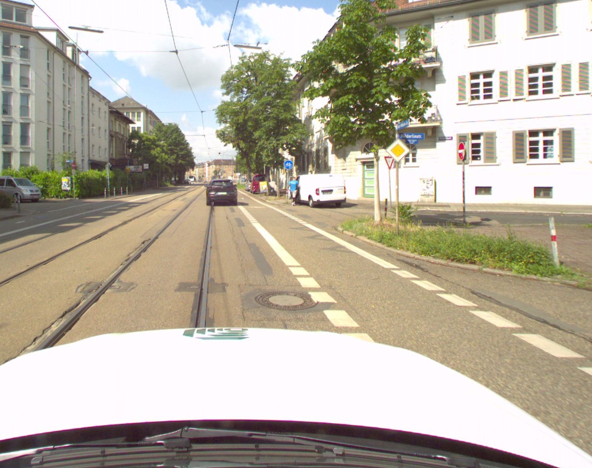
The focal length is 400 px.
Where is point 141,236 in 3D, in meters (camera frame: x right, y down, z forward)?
(-4.15, 0.11, 10.13)

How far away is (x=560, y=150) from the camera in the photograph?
76.2 feet

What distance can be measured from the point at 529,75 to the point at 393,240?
18.5 meters

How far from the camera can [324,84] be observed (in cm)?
1162

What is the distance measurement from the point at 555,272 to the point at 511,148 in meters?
18.3

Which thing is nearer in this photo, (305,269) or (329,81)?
(305,269)

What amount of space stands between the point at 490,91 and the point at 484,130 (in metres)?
2.15

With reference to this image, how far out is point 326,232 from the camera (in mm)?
11858

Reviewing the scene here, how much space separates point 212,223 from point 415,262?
717 centimetres

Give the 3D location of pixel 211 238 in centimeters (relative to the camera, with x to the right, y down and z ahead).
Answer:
(-220, 13, 1010)

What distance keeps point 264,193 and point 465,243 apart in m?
28.8

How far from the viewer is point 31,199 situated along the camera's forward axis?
26.0 metres

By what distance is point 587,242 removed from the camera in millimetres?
10464

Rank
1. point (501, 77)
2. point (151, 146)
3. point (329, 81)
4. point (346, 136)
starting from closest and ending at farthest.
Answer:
point (329, 81) < point (346, 136) < point (501, 77) < point (151, 146)

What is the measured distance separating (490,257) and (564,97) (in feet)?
62.5

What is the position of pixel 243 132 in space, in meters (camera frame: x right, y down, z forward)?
(-4.48, -8.39, 32.58)

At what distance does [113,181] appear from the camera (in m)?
39.6

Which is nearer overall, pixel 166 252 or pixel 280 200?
pixel 166 252

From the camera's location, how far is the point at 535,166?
23582mm

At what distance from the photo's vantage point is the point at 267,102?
30095 millimetres

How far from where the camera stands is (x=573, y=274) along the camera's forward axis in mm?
7523

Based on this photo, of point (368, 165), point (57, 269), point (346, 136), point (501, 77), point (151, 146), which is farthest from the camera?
point (151, 146)

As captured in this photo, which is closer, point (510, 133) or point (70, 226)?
point (70, 226)
